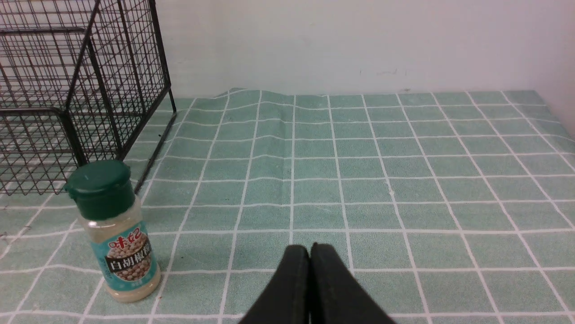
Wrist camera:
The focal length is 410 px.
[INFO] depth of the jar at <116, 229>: 26.6 cm
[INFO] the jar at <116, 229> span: 10.7 cm
